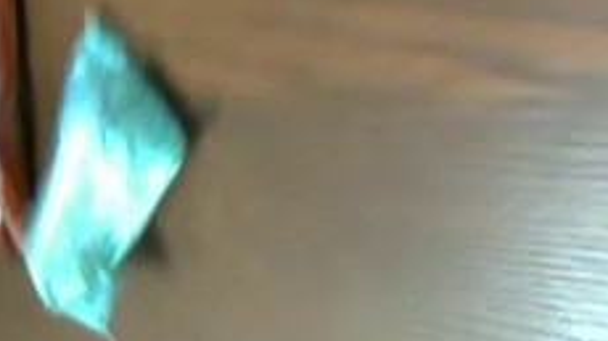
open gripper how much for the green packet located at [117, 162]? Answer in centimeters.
5.0 centimeters
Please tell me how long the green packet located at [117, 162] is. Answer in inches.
4.5 inches
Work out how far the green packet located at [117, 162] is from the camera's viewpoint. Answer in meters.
0.345 meters
